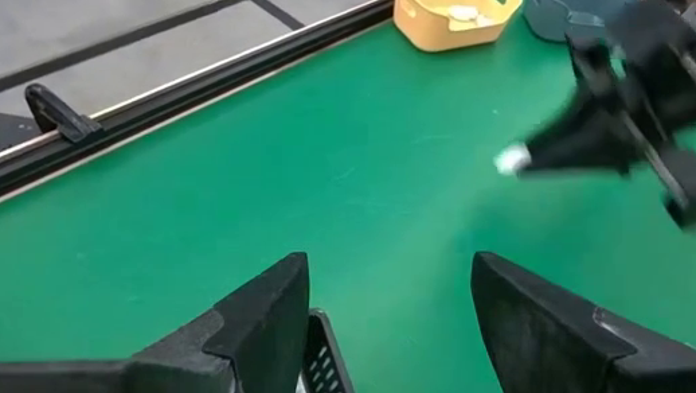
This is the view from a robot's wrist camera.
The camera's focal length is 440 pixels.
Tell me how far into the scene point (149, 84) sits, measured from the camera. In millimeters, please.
1628 millimeters.
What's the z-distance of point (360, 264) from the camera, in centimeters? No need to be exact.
36 centimeters.
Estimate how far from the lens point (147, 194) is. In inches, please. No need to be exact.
14 inches.
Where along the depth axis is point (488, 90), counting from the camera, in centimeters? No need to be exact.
53 centimeters.
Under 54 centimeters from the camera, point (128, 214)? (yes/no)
Yes.
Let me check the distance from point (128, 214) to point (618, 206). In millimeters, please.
466 millimeters.
